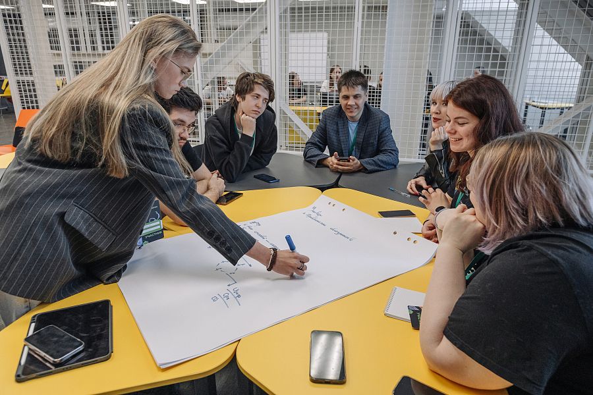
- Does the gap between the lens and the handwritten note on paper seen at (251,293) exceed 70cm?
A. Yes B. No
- A
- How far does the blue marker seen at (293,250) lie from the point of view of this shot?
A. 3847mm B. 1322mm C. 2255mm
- B
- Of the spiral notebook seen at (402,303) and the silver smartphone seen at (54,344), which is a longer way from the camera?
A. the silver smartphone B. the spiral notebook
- B
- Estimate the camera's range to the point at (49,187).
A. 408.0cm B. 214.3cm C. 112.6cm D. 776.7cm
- C
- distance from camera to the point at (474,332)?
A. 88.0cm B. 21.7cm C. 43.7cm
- A
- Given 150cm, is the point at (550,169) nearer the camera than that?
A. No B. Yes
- B
